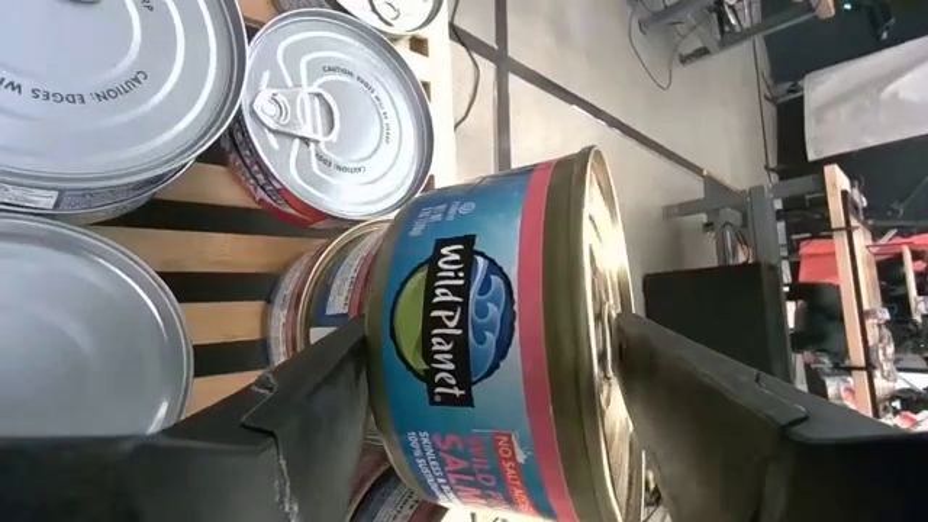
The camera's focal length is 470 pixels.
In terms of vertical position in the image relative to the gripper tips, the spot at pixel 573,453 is further down.
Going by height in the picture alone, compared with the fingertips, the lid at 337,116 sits higher.
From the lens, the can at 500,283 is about 3.5 in away.
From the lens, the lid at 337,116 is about 7.3 in away.
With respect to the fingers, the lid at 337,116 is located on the left.
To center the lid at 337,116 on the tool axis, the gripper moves 2.3 in to the left and 1.7 in up.
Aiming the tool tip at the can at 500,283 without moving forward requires 0.1 in to the left and 0.8 in up.
